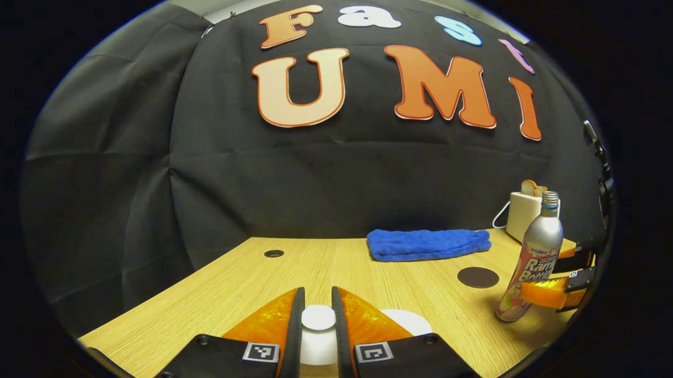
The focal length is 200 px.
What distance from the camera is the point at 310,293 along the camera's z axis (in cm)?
32.3

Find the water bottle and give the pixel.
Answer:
(530, 257)

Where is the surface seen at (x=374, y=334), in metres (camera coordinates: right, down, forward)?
(0.022, 0.080, 0.073)

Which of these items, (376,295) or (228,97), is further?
(228,97)

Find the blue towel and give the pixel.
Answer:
(428,244)

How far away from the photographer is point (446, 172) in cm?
55.8

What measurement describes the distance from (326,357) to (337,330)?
0.019 meters

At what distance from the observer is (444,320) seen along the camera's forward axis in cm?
20.5

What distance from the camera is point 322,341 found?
0.239ft

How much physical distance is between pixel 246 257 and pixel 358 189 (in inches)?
15.99

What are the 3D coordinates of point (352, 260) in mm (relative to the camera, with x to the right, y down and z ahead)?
(44, 209, 488)

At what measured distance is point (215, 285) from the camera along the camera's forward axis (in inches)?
12.21

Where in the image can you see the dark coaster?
(478, 277)

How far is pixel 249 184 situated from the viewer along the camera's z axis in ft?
2.030

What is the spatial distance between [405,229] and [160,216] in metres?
0.827

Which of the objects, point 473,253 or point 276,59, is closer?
point 473,253

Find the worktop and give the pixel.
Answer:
(239, 276)

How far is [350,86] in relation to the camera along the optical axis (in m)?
0.543

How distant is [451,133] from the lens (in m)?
0.529

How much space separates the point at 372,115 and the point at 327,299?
0.551m
